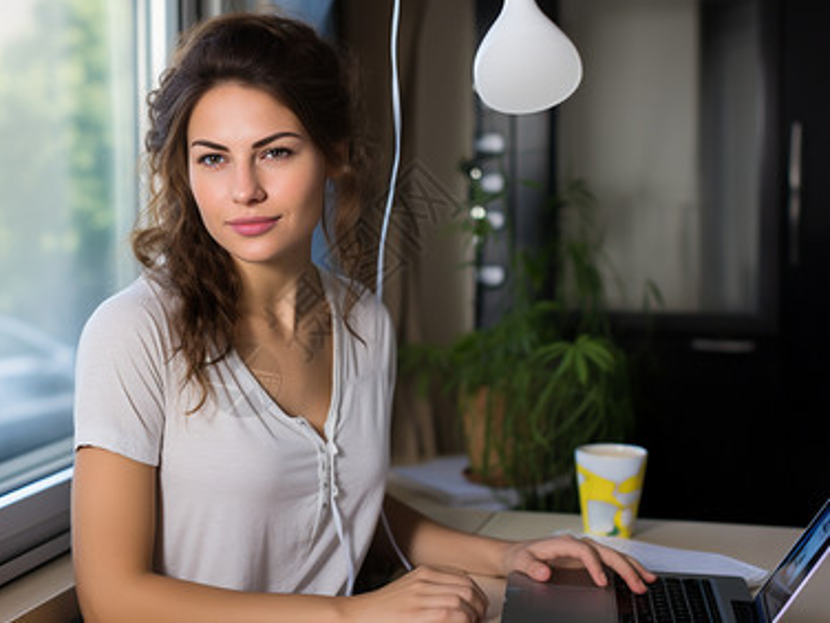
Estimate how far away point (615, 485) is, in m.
1.47
